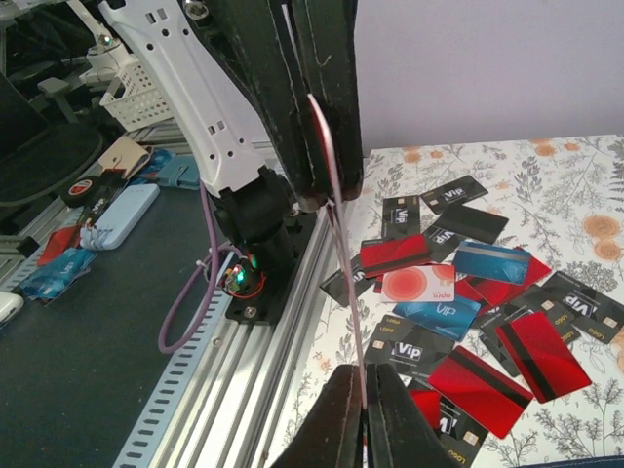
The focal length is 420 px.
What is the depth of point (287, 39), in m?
0.072
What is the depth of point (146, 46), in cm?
36.2
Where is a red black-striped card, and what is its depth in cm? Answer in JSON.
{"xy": [386, 255], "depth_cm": 54.4}
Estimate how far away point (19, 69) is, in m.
2.677
